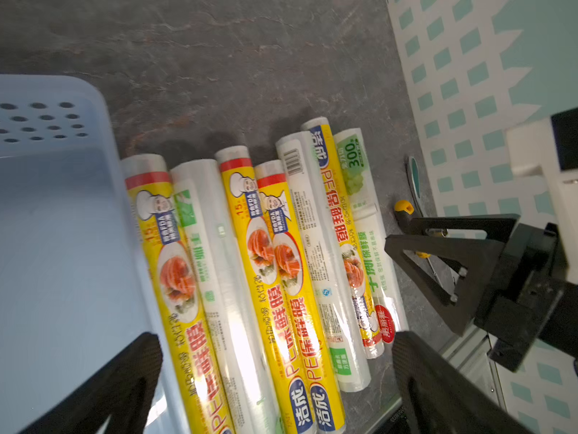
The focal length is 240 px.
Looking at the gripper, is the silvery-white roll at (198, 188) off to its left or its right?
Left
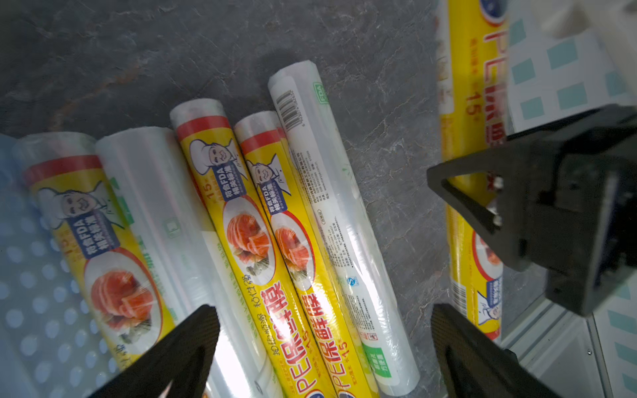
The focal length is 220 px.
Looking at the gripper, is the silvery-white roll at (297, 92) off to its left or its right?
Left
